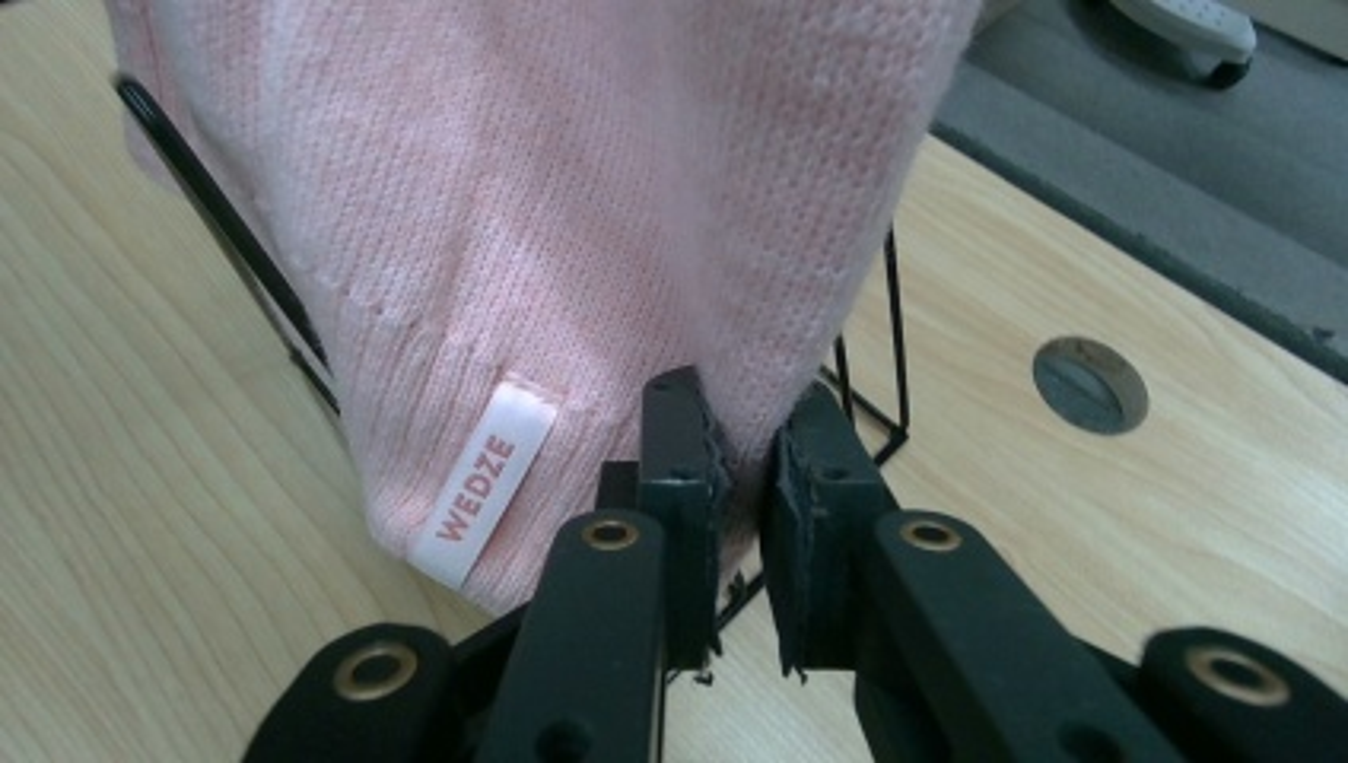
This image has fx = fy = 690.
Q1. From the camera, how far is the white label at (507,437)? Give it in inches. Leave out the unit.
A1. 5.1

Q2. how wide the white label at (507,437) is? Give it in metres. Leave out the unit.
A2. 0.013

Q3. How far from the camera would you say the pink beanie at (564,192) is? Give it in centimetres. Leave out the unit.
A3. 10.8

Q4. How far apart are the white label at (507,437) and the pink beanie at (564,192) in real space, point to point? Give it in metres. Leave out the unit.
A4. 0.048

